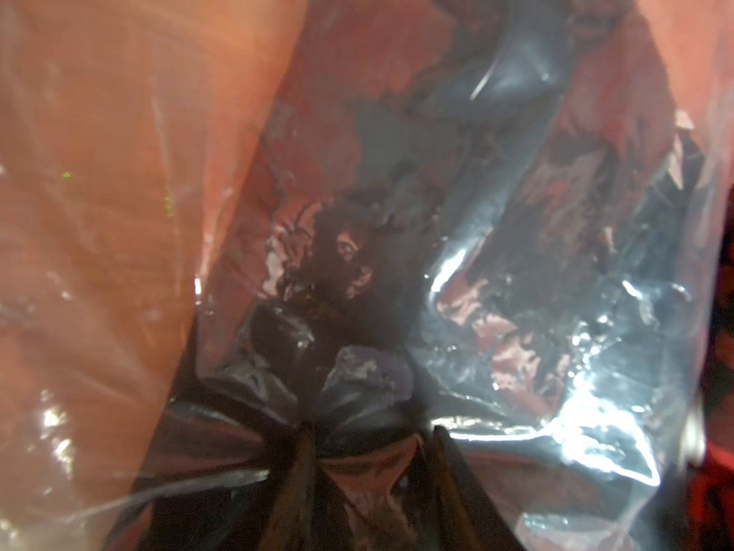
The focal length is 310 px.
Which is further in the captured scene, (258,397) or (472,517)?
(258,397)

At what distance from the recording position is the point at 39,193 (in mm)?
69

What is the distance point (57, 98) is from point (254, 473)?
0.330 ft

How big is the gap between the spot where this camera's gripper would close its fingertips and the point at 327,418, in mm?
15

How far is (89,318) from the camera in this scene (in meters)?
0.074

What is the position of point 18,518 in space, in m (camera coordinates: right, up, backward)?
(-0.079, -0.052, -0.071)

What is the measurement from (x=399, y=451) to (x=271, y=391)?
0.140 feet

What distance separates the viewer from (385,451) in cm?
9.5

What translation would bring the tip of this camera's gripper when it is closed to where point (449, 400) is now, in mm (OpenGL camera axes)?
(28, 9, -7)

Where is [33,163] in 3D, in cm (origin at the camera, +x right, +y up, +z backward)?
(-7.5, 2.3, -6.8)

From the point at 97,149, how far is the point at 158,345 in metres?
0.047

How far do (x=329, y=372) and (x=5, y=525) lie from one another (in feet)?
0.256

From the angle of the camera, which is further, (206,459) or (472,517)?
(206,459)

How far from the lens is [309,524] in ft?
0.271

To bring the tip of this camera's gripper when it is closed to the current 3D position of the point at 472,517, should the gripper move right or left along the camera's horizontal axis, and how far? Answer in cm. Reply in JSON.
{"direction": "right", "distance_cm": 2.2}

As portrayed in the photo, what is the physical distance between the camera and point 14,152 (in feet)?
0.218

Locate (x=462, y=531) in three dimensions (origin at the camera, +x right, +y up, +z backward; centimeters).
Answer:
(2.0, -4.9, -6.4)

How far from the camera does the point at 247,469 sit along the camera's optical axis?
0.291 feet

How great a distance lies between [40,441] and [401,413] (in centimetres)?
9.1

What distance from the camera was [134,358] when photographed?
7.9 centimetres

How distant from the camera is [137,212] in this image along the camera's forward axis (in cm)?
7.7

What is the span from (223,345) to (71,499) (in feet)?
0.150

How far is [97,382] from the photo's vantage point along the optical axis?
0.076 meters
